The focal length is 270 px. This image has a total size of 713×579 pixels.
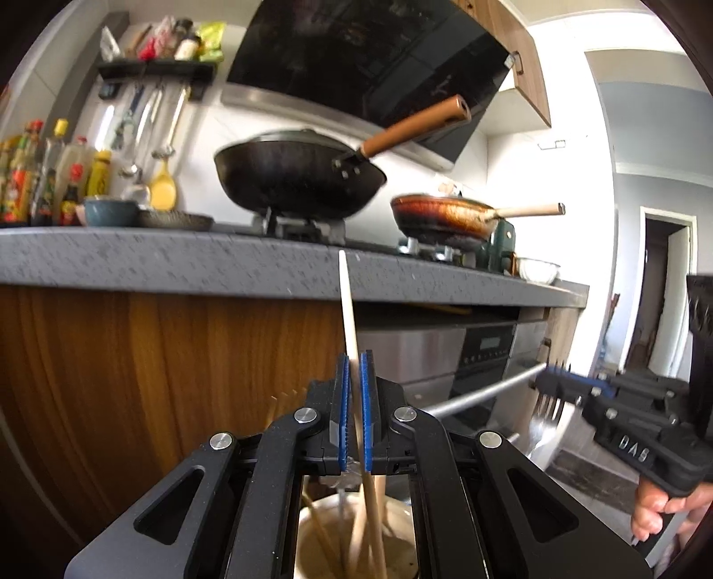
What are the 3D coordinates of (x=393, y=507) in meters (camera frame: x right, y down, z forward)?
(0.022, 0.127, 0.126)

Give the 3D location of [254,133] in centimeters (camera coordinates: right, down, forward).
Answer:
(-30.3, -47.7, 67.1)

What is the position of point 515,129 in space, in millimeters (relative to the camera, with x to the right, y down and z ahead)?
(786, -817, 1009)

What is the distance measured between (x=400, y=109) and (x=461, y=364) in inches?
31.84

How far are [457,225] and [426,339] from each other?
1.269 ft

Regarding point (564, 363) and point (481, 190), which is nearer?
point (564, 363)

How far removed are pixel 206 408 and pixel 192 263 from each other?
145mm

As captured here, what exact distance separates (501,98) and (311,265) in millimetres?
1164

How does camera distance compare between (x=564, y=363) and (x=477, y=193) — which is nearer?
(x=564, y=363)

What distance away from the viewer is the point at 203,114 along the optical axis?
22.69 inches

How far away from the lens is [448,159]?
960 millimetres

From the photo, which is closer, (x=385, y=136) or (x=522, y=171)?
(x=385, y=136)

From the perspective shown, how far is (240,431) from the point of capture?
24.4 centimetres

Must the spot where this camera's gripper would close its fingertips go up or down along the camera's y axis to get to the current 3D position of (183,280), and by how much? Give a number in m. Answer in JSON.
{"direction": "up", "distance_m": 0.045}

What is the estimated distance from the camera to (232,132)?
0.639 m

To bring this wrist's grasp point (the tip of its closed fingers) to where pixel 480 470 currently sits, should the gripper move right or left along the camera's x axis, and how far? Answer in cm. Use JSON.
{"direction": "right", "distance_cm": 3.5}

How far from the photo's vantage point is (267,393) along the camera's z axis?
253 millimetres

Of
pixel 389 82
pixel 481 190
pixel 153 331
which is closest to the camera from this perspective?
pixel 153 331

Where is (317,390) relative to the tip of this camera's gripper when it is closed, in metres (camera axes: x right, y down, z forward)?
(-0.014, 0.000, -0.035)

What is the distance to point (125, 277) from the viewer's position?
14.7cm

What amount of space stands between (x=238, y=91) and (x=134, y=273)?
2.338ft

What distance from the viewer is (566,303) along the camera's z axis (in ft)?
1.994

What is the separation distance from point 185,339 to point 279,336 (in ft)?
0.291

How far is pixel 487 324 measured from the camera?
43.4cm

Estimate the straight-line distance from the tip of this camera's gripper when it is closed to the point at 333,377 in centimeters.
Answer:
16.9

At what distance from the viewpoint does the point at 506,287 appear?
387mm

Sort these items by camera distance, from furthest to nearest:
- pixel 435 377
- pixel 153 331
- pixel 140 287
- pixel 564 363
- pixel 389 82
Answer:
pixel 564 363 > pixel 389 82 > pixel 435 377 > pixel 153 331 > pixel 140 287
